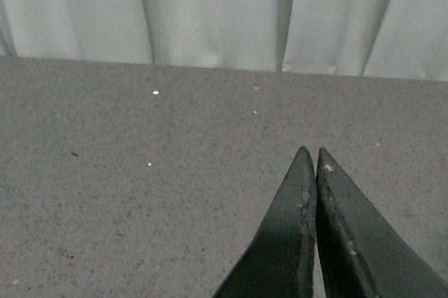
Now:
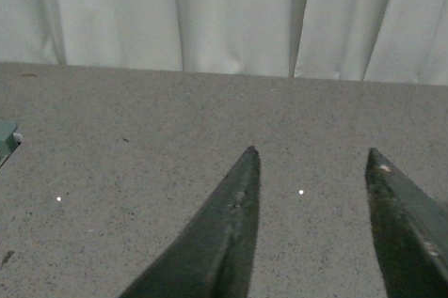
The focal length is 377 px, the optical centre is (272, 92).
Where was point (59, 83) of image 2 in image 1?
[4, 79]
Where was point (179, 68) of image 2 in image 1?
[148, 60]
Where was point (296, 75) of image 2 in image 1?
[285, 69]
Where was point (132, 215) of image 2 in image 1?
[70, 260]
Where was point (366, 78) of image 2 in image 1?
[366, 73]
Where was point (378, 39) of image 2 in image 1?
[382, 29]
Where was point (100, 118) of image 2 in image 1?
[47, 126]
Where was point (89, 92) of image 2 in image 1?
[39, 91]
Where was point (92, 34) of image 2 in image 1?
[43, 21]
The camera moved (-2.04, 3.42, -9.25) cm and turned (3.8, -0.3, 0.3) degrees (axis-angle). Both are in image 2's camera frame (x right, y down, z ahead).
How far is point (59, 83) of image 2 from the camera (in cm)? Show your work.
Same point in image 1: (4, 79)
Lens distortion: small
With the camera's turn undone = (4, 79) rotated by (-3.8, 0.3, -0.3) degrees = (7, 105)
Shift in x = 7 - 59 = -52 px
Pixels from centre = 7 - 272 = -265 px
Depth = (focal length · move right - pixels from centre · move ahead) / shift = (377 · (-2.04) - (-265) · (-9.25)) / (-52) = (-769.08 - 2451.25) / (-52) = -3220.33 / (-52) = 61.9 cm
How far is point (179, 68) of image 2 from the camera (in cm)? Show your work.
Same point in image 1: (148, 60)
Lens distortion: small
With the camera's turn undone = (148, 60) rotated by (-3.8, 0.3, -0.3) degrees = (150, 86)
Shift in x = 150 - 179 = -29 px
Pixels from centre = 150 - 272 = -122 px
Depth = (focal length · move right - pixels from centre · move ahead) / shift = (377 · (-2.04) - (-122) · (-9.25)) / (-29) = (-769.08 - 1128.5) / (-29) = -1897.58 / (-29) = 65.4 cm
